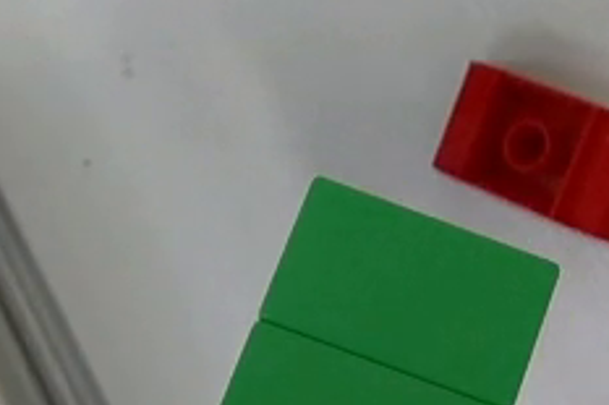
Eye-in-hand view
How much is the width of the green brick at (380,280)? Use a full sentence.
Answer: In reality, the green brick at (380,280) is 0.7 inches wide.
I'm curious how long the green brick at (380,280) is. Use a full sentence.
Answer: The object referred to as the green brick at (380,280) is roughly 1.2 inches long.
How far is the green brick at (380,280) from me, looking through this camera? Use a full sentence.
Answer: The green brick at (380,280) has a depth from the camera of 4.7 inches.
